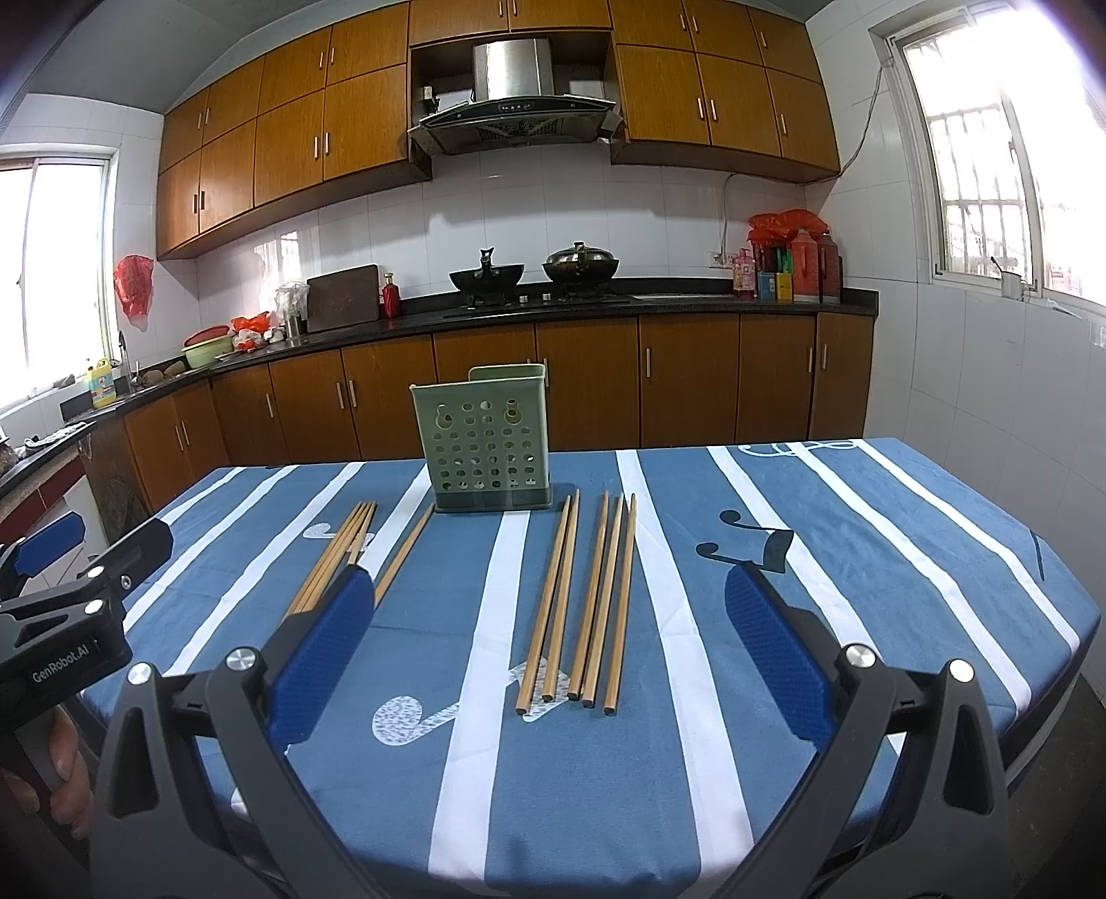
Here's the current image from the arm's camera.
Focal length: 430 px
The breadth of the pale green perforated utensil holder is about 12.7cm.
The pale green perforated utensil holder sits 41.1cm from the camera.
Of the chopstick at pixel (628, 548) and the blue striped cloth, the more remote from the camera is the chopstick.
